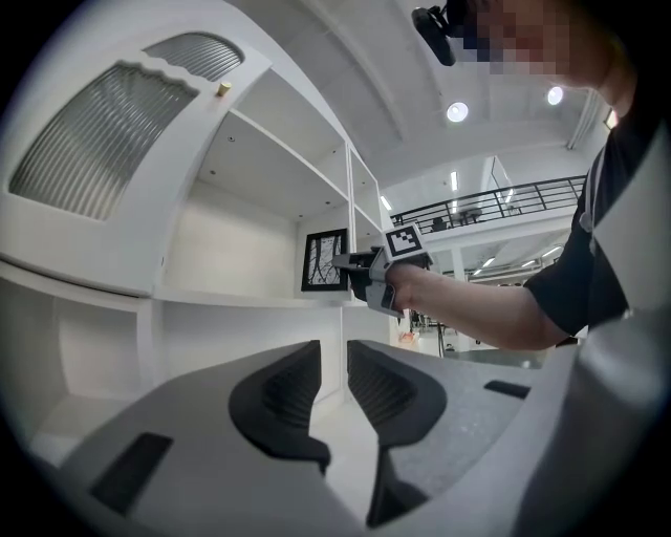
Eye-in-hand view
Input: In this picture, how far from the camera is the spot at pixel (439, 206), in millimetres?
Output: 4129
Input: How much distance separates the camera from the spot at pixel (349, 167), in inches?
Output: 21.0
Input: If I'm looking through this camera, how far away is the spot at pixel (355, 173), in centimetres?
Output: 71.6
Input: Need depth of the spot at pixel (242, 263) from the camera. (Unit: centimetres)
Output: 42.4
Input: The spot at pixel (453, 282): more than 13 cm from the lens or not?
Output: Yep
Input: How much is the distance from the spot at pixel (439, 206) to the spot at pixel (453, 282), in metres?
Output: 5.228
